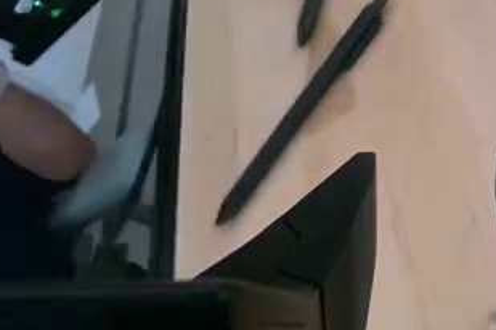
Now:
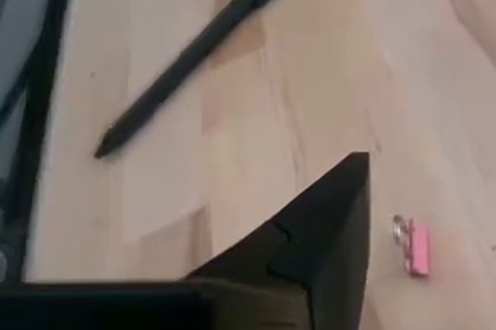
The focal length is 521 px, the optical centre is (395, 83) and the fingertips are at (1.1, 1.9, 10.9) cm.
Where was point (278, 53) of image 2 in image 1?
[370, 116]
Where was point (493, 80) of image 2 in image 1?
out of view
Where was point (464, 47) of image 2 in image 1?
out of view
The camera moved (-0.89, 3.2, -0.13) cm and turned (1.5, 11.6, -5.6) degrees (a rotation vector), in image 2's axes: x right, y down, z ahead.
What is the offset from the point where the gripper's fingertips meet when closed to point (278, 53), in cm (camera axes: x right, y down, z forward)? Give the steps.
Match in image 1: (370, 116)
Lens distortion: small
Corrected for the turn = (370, 116) rotated by (-1.5, -11.6, 5.6) degrees = (258, 123)
Shift in y = 123 - 53 = 70 px
Pixels from centre = 123 - 83 = 40 px
Depth = (focal length · move down - pixels from centre · move ahead) / shift = (521 · 3.2 - 40 · (-0.13)) / 70 = (1667.2 - (-5.2)) / 70 = 1672.4 / 70 = 23.9 cm
Right of the camera = (x - centre x) · depth / focal length = (278 - 395) · 23.9 / 521 = -5.4 cm
Down from the camera = (y - centre y) · depth / focal length = (53 - 83) · 23.9 / 521 = -1.4 cm
From the fingertips = (right, down, depth) - fingertips = (-5.4, -1.4, 23.9) - (1.1, 1.9, 10.9) = (-6.5, -3.3, 13.0) cm
Between the fingers? no
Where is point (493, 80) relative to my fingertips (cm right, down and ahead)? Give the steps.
Match in image 1: out of view, so can't triangulate
Depth ≈ 18.6 cm
Right of the camera = (x - centre x) · depth / focal length = (493 - 395) · 18.6 / 521 = 3.5 cm
Down from the camera = (y - centre y) · depth / focal length = (80 - 83) · 18.6 / 521 = -0.1 cm
From the fingertips = (right, down, depth) - fingertips = (3.5, -0.1, 18.6) - (1.1, 1.9, 10.9) = (2.4, -2.0, 7.7) cm
Between the fingers? no
